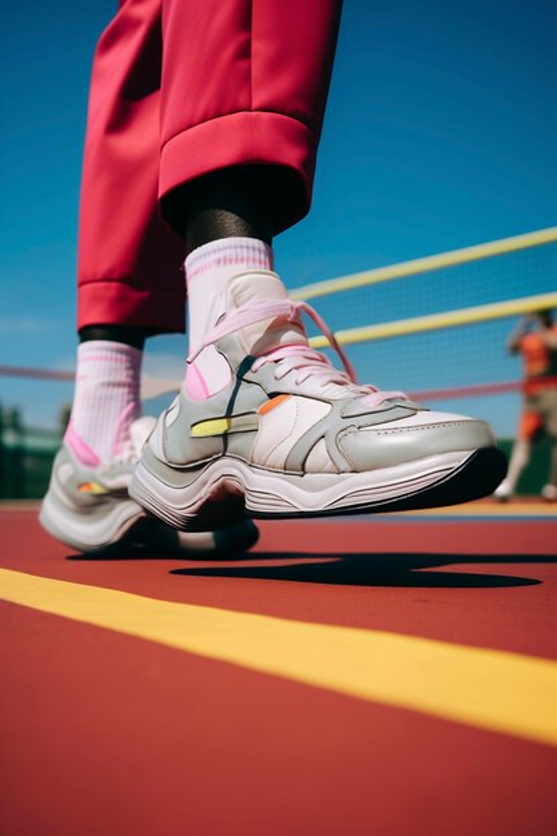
Estimate how far from the lens the pant cuff at (242, 151) is. A rough figure will do.
Answer:
About 36 in
At what distance from the camera does the white sock at (104, 401) appear? A rough figure will do.
Answer:
About 48 in
The pant cuff at (242, 151) is how far from the white sneaker on court at (301, 426)? A rough figure will do.
Answer:
About 9 in
Please tell me the depth of the white sneaker on court at (301, 426) as seen from the camera. A rough figure will do.
Answer:
About 34 in
